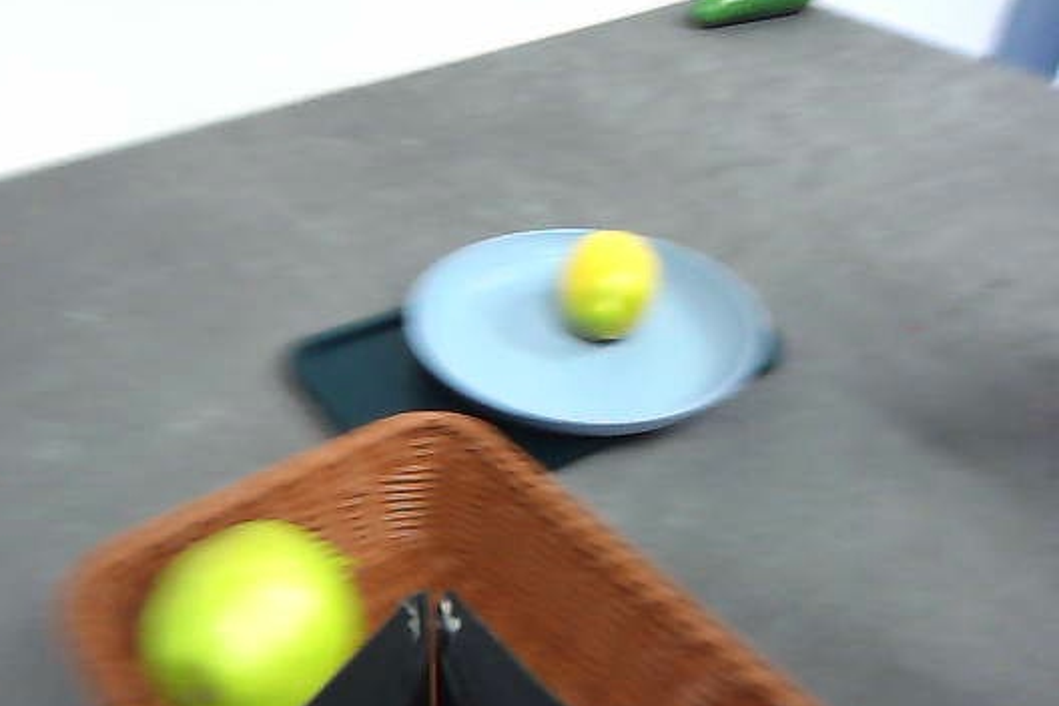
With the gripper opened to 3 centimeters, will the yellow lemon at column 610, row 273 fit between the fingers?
no
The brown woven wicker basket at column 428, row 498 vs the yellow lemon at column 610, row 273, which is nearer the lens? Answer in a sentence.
Weighing the brown woven wicker basket at column 428, row 498 against the yellow lemon at column 610, row 273 for camera distance, the nearer is the brown woven wicker basket.
